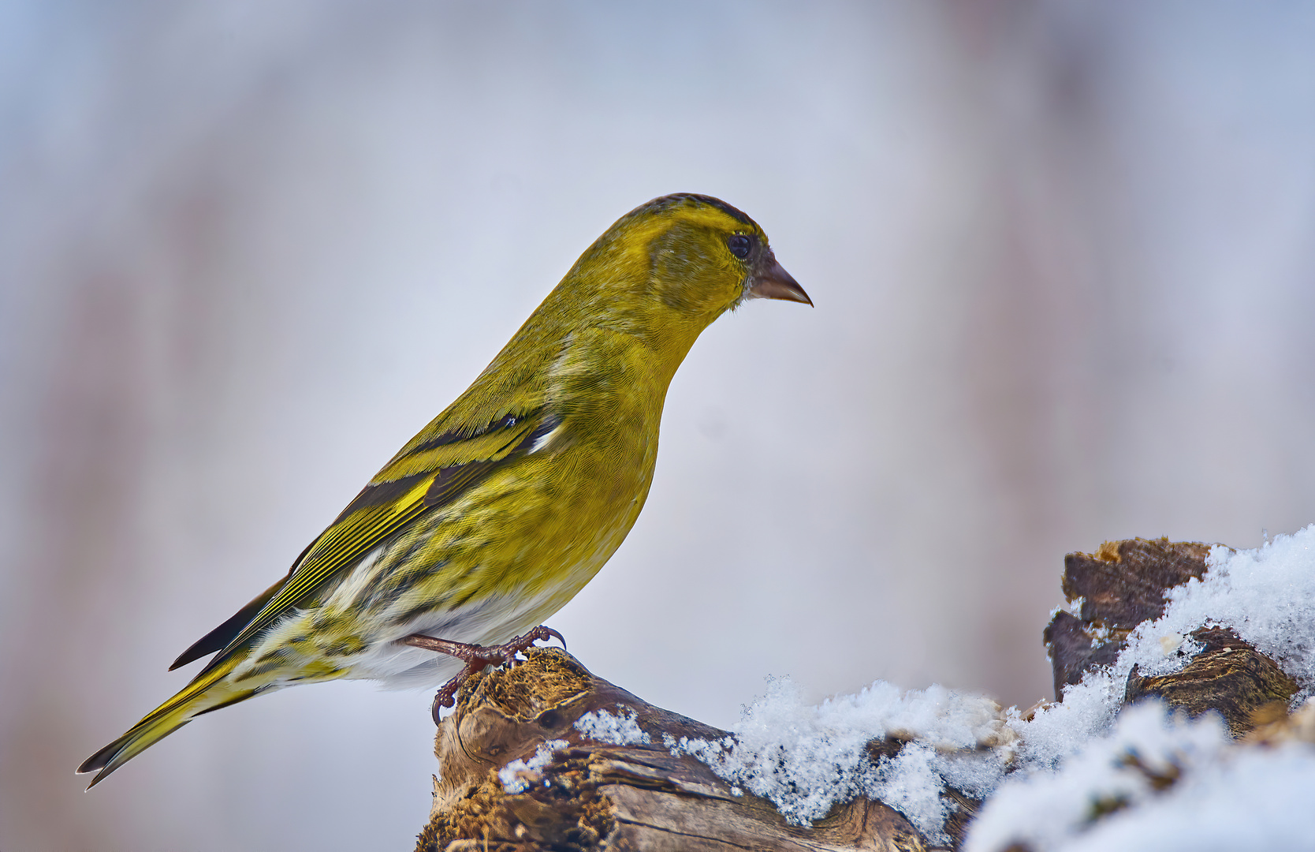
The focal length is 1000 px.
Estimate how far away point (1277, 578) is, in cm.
10.4
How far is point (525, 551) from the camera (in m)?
0.123
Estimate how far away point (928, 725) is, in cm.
10.9
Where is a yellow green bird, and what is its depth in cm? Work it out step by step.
Location: (493, 478)
Edge pixels: (94, 784), (761, 230)
Apparent size = sqrt((761 - 94)^2 + (784 - 230)^2) = 867 px
Physical size ≈ 11.6 cm
Distance from the camera = focal length * physical size / apparent size = 1000 * 11.6 / 867 = 13.4 cm
